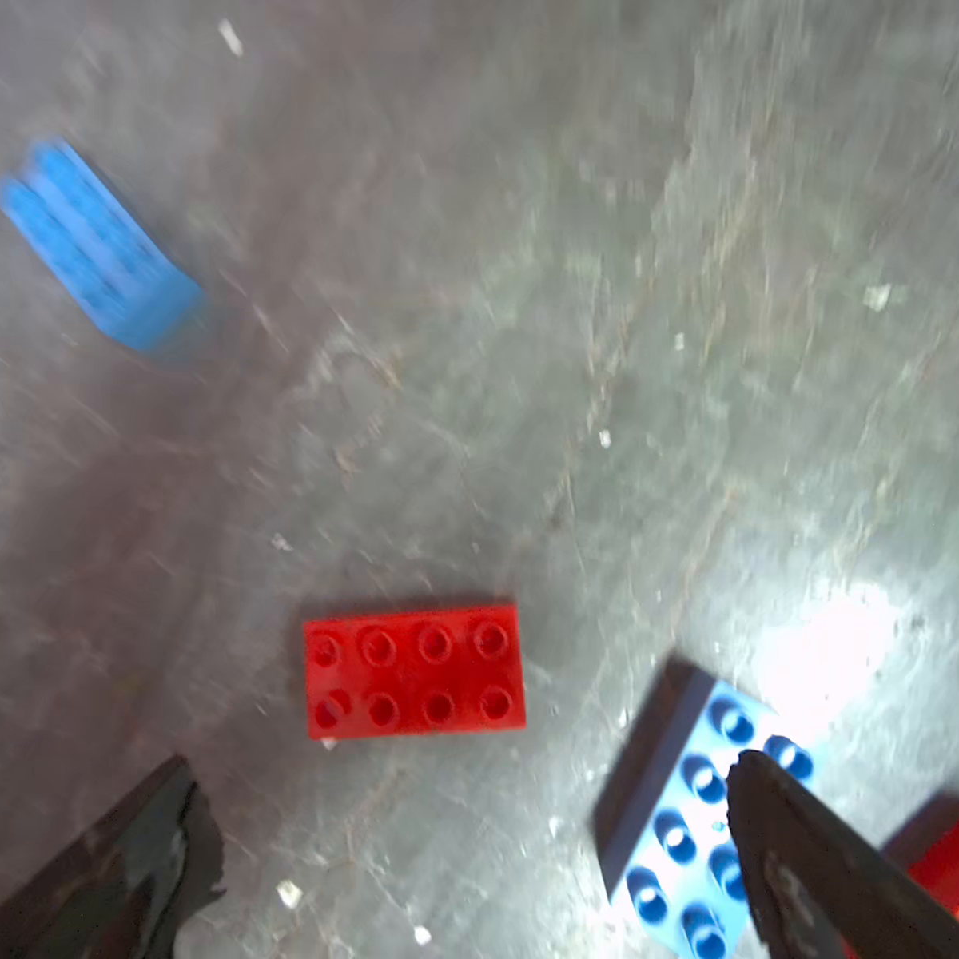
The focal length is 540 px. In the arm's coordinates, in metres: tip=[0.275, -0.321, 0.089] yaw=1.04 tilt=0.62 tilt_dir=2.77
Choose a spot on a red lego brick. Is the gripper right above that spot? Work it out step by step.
Red lego brick: at (408, 674)
Going straight down, the gripper lands at: (487, 698)
Offset right in the image: about -0.023 m
Offset up in the image: about 0.005 m
Image right, in the arm's axes = (cos(yaw), sin(yaw)) = (cos(1.04), sin(1.04)) = (0.506, 0.862)
Image up, in the arm's axes = (-sin(yaw), cos(yaw)) = (-0.862, 0.506)
Move = offset right * image right + offset up * image up = -0.023 * (0.506, 0.862) + 0.005 * (-0.862, 0.506) = (-0.016, -0.017) m
New position = tip + move = (0.275, -0.321) + (-0.016, -0.017) = (0.259, -0.338) m
Length of the move = sqrt((-0.016)^2 + (-0.017)^2) = 0.023 m
Lined up (within 0.02 m)? 0.023 >= 0.02, so no
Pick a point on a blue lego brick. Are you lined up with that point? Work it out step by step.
Blue lego brick: at (126, 284)
Going straight down, the gripper lands at: (487, 698)
Offset right in the image: about -0.118 m
Offset up in the image: about 0.120 m
Image right, in the arm's axes = (cos(yaw), sin(yaw)) = (cos(1.04), sin(1.04)) = (0.506, 0.862)
Image up, in the arm's axes = (-sin(yaw), cos(yaw)) = (-0.862, 0.506)
Move = offset right * image right + offset up * image up = -0.118 * (0.506, 0.862) + 0.120 * (-0.862, 0.506) = (-0.163, -0.041) m
New position = tip + move = (0.275, -0.321) + (-0.163, -0.041) = (0.112, -0.362) m
Length of the move = sqrt((-0.163)^2 + (-0.041)^2) = 0.168 m
Lined up (within 0.02 m)? 0.168 >= 0.02, so no
